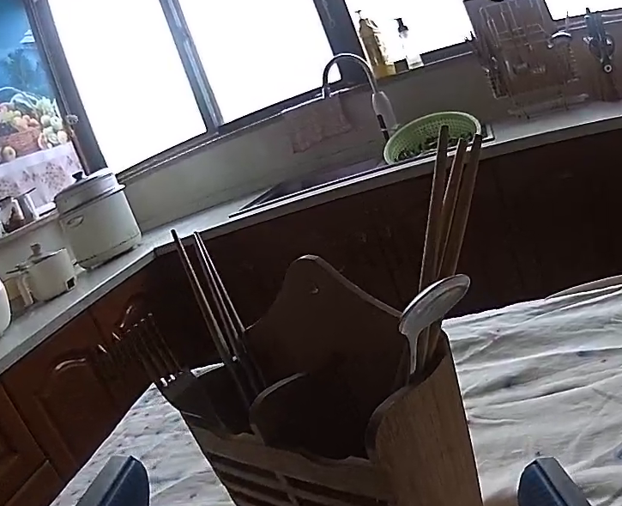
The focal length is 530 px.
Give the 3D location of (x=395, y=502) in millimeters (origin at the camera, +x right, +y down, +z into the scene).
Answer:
(36, 106, 206)

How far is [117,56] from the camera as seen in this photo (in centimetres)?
229.7

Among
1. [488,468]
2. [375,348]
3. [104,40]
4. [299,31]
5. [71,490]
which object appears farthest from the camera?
[104,40]

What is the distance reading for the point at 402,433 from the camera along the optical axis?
20.9cm

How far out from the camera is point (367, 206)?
55.42 inches

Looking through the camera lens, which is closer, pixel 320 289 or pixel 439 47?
pixel 320 289

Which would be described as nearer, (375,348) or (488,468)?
(375,348)

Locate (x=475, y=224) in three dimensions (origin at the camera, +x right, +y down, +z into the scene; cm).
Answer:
(42.8, -7.9, 133.6)

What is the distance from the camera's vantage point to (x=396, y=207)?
1385mm

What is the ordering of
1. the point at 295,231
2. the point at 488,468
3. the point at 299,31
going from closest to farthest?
the point at 488,468
the point at 295,231
the point at 299,31

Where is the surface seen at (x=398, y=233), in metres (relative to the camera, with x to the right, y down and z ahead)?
(0.234, -0.055, 1.410)

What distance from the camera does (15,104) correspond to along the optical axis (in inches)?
81.22

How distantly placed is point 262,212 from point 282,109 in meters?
0.807

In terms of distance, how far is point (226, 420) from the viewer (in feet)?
0.985

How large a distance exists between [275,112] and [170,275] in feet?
2.890

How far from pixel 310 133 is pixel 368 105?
0.248m

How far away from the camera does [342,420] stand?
0.877 ft

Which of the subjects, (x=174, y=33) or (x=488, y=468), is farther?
(x=174, y=33)

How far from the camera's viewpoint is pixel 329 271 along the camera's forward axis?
0.890 ft

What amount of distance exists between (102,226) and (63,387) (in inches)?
27.78

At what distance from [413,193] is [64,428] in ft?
3.506

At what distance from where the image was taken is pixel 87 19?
227.2 cm

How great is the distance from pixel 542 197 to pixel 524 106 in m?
0.444
